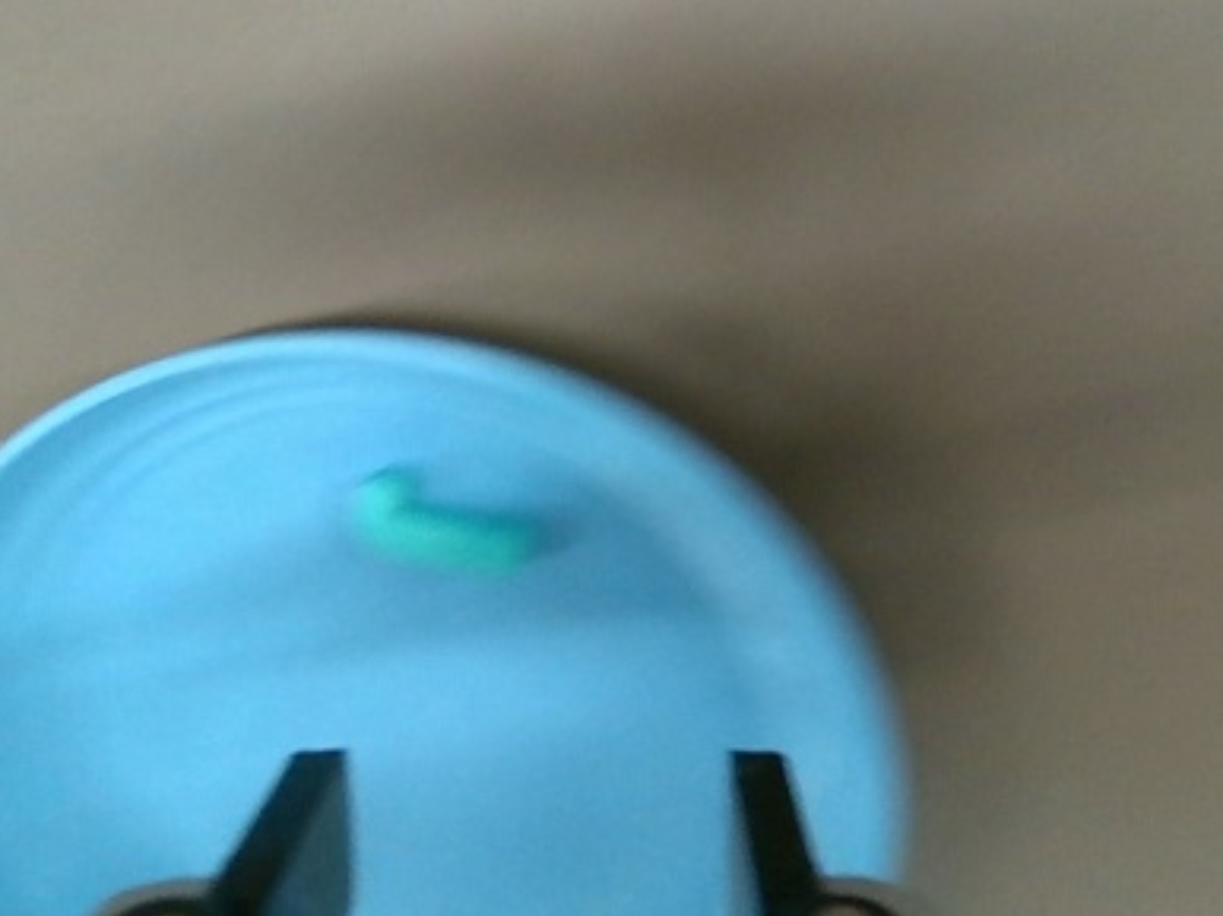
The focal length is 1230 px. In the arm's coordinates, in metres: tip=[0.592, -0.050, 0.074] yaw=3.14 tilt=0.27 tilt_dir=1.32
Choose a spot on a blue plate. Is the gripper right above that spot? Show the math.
Blue plate: pixel (429, 556)
Going straight down, the gripper lands at: (582, 543)
Gap right in the picture ≈ -0.029 m
Gap up in the picture ≈ -0.001 m
Picture right, in the arm's axes = (cos(yaw), sin(yaw)) = (cos(3.14), sin(3.14)) = (-1.000, 0.002)
Picture up, in the arm's axes = (-sin(yaw), cos(yaw)) = (-0.002, -1.000)
Move = gap right × picture right + gap up × picture up = -0.029 × (-1.000, 0.002) + (-0.001) × (-0.002, -1.000) = (0.029, 0.001) m
Goal = tip + move = (0.592, -0.050) + (0.029, 0.001) = (0.621, -0.049) m
Distance to move = √(0.029² + 0.001²) = 0.029 m
Lined up (within 0.02 m)? 0.029 ≥ 0.02, so no
